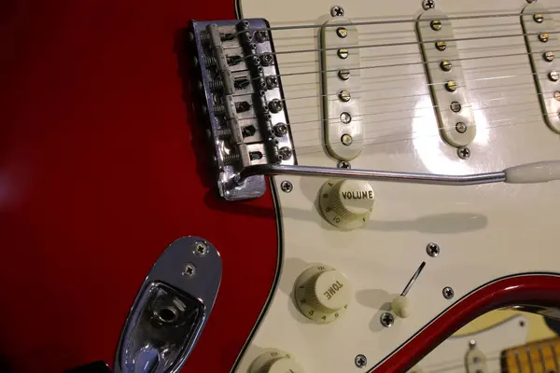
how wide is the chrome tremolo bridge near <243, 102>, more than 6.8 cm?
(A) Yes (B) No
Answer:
(B)
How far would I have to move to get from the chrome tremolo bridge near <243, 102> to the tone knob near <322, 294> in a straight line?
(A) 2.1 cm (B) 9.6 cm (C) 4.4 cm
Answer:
(B)
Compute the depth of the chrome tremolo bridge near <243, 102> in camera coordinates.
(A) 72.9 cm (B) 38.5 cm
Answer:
(B)
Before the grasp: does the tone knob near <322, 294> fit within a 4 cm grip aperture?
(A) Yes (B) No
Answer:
(A)
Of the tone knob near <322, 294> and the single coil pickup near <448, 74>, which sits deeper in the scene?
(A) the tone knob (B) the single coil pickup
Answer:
(B)
